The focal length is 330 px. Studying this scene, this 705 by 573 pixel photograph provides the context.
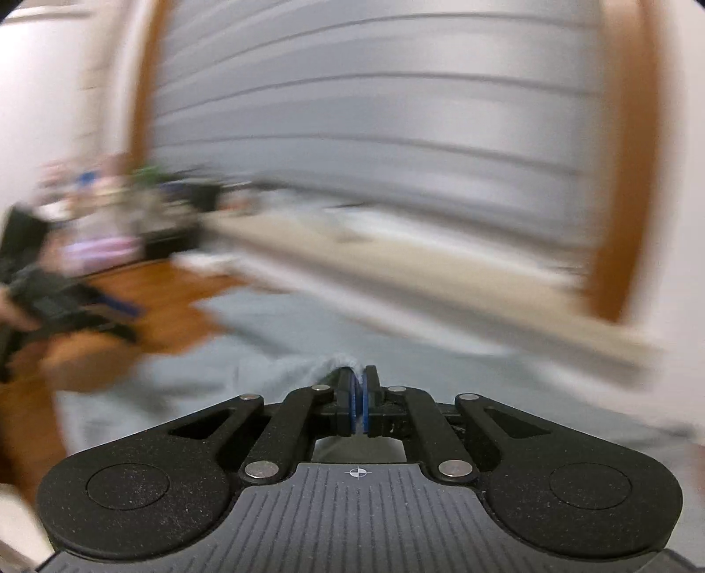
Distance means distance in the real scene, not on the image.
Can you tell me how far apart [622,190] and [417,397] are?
0.34m

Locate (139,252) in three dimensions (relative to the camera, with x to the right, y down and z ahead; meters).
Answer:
(-0.483, -0.093, 0.598)

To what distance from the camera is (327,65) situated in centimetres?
49.3

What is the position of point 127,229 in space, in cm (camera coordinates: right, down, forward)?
(-51.9, -14.7, 59.0)

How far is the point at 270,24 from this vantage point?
1.739 ft

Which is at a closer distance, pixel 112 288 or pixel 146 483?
pixel 146 483

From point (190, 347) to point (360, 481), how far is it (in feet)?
1.23

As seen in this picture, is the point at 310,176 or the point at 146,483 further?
the point at 310,176

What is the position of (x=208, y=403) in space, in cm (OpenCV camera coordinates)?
(-14.3, 10.3, 27.6)

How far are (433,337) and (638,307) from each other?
0.28 m

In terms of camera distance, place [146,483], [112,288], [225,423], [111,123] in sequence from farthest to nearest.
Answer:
[111,123] > [112,288] > [225,423] > [146,483]

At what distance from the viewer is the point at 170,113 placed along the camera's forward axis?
0.82m

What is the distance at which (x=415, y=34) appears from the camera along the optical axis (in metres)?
0.39

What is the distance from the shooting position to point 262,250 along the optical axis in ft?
1.98

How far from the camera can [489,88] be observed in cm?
37.1

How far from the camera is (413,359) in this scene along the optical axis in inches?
14.94

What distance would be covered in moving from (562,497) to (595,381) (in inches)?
15.41

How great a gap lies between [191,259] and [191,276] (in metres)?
0.05

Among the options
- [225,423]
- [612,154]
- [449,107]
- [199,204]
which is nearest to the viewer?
[225,423]

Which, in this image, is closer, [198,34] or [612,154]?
[612,154]

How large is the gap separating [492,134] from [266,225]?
0.39 metres

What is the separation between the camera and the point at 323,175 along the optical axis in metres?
0.57

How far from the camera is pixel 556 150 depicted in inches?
13.80
